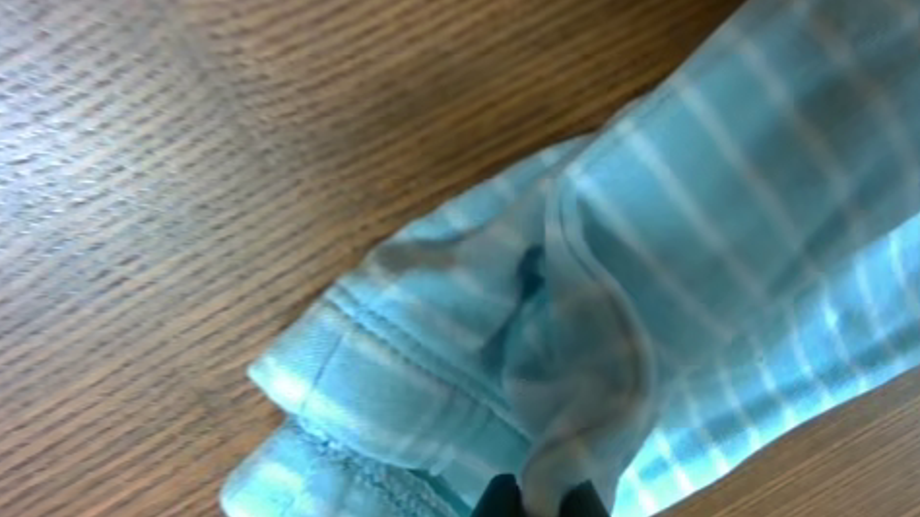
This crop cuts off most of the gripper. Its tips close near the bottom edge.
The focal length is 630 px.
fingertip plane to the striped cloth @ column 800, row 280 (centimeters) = 6
